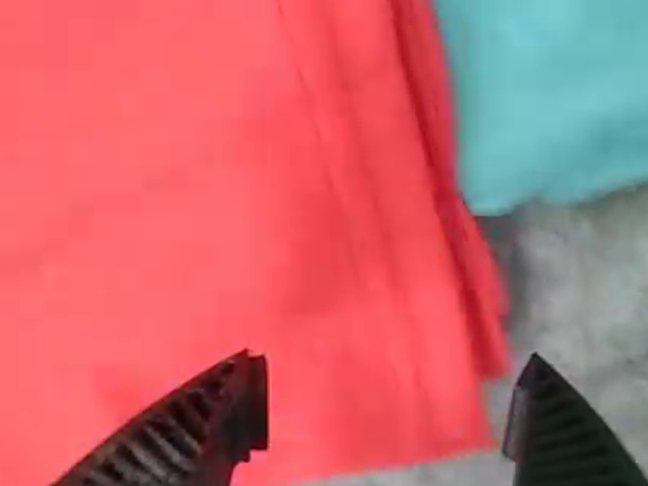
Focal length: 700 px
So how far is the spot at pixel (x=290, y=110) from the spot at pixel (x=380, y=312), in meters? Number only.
0.05
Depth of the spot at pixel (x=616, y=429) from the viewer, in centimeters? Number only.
16
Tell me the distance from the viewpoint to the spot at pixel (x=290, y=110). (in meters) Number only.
0.14
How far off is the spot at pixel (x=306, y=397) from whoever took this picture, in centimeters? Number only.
16
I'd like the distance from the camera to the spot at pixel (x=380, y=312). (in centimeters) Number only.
15
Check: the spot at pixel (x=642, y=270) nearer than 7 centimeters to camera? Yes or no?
no
